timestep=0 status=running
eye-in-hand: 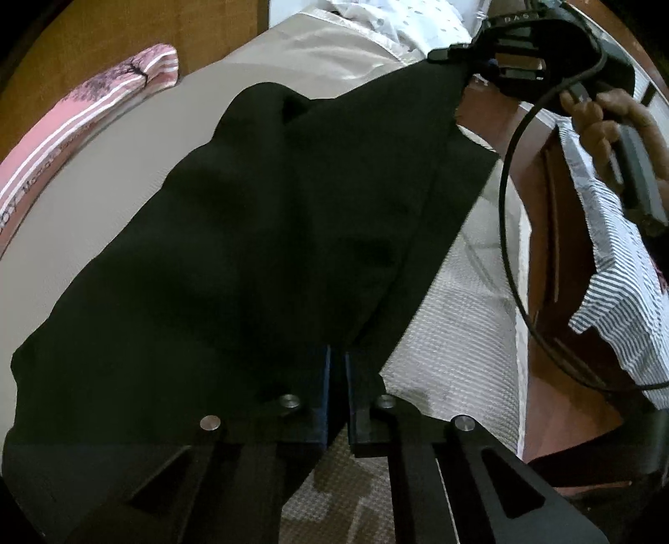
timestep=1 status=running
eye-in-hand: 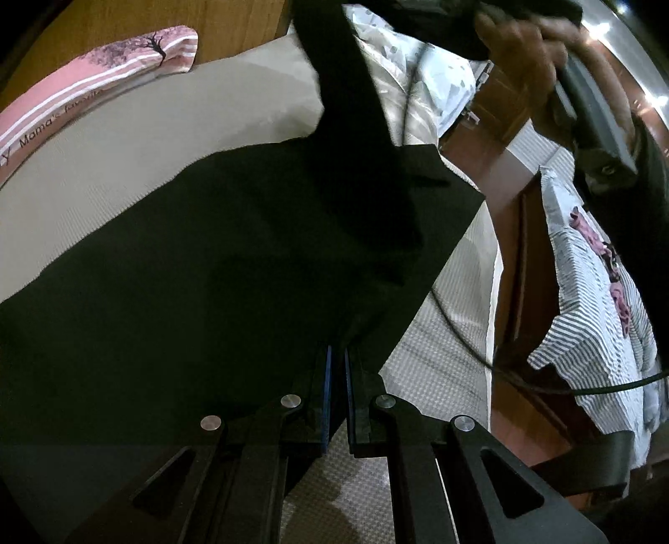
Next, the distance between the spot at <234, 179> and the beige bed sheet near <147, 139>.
about 0.161m
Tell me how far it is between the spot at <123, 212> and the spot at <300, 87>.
about 0.359m
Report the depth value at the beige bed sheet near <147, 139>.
about 0.193m
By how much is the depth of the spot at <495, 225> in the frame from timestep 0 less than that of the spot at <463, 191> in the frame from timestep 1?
0.086m
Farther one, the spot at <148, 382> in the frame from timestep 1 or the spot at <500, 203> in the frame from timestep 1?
the spot at <500, 203> in the frame from timestep 1
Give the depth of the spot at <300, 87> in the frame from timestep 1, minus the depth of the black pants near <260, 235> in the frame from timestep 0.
0.203m
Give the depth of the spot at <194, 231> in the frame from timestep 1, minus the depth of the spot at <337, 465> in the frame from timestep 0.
0.033m
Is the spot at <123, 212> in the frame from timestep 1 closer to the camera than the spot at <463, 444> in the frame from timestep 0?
no
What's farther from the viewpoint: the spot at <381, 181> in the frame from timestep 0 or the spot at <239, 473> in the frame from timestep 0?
the spot at <381, 181> in the frame from timestep 0
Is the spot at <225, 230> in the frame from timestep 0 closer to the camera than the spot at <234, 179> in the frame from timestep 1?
yes
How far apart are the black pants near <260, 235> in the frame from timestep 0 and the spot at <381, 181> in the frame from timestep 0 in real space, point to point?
about 0.094m
